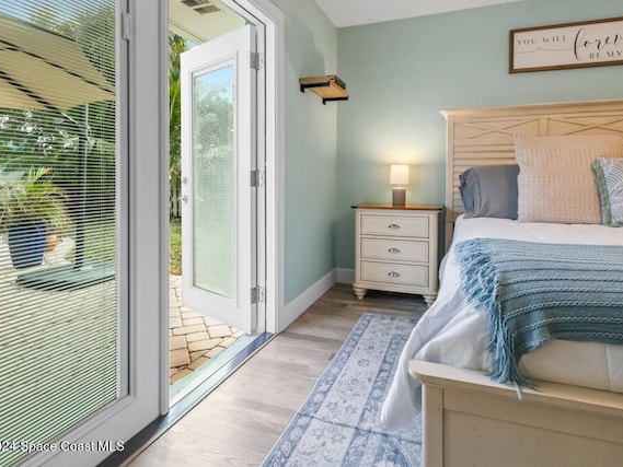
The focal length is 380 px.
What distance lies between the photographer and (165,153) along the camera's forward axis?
154 centimetres

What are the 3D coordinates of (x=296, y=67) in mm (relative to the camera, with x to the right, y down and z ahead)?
(-103, -1147, 2651)

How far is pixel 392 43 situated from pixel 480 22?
70 cm

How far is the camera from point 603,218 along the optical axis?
1904 mm

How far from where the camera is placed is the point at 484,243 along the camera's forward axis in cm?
132

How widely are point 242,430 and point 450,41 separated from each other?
319cm

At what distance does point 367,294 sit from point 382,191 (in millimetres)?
935

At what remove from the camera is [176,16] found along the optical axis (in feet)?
10.7

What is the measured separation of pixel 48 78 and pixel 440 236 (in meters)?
2.86

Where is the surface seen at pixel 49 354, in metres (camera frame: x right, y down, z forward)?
(-0.79, 0.37, 1.19)

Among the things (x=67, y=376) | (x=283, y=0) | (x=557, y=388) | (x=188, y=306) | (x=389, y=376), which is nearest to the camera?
(x=557, y=388)

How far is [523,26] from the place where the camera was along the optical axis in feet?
9.61

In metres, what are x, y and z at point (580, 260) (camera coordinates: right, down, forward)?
(0.72, 0.07, 1.01)

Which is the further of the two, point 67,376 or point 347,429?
point 347,429

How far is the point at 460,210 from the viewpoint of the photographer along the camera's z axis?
3053 mm

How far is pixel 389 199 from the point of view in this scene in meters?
3.44

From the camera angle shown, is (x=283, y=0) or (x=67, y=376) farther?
(x=283, y=0)

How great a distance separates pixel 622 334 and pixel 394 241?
2.20 m

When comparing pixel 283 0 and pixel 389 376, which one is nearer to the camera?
pixel 389 376

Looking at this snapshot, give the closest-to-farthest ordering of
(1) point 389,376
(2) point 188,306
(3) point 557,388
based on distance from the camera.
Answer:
(3) point 557,388 < (1) point 389,376 < (2) point 188,306

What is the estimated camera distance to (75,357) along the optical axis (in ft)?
4.13

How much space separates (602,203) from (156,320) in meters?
2.21

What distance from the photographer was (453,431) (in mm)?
978
